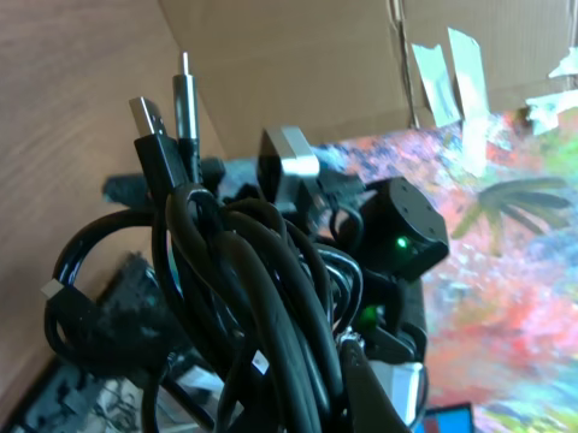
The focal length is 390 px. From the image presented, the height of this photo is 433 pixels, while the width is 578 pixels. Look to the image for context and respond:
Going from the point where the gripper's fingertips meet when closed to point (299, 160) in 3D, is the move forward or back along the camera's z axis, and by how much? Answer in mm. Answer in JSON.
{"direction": "forward", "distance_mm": 133}

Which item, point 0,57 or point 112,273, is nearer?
point 0,57

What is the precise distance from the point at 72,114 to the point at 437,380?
4.379 ft

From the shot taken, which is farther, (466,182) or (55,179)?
(466,182)

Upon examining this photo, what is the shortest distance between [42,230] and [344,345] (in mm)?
497

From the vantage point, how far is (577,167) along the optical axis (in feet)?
2.462

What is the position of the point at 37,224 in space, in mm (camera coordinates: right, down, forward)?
(-286, 9, 478)

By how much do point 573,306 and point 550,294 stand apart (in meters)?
0.078

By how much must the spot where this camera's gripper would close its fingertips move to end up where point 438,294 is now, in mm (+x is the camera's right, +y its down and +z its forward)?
(416, 187, 976)

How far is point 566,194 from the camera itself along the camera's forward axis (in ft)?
2.592

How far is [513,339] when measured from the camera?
1108mm

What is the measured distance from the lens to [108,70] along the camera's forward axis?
62.2 centimetres

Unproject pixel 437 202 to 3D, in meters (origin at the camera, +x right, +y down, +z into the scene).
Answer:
(0.347, -0.032, 0.882)

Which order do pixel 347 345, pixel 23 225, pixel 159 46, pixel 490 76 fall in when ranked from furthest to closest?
pixel 159 46 → pixel 490 76 → pixel 23 225 → pixel 347 345

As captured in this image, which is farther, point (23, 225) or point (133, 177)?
point (23, 225)

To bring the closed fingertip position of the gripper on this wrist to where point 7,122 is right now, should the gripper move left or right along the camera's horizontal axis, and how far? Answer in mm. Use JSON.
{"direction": "left", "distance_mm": 318}

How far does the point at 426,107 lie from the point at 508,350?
0.846 metres

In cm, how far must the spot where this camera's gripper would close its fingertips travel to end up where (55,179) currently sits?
51.2

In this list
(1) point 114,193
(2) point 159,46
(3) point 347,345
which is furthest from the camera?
(2) point 159,46

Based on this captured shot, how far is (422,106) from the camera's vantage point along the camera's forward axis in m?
0.754

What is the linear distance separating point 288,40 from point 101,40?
0.322 meters

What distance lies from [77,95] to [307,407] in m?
0.604

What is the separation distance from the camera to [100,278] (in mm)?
550

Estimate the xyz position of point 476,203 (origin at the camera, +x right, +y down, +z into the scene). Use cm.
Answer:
(43.1, -2.9, 86.0)

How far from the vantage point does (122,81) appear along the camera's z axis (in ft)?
2.111

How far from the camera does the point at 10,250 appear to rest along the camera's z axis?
445 millimetres

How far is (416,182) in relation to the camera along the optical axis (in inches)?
33.98
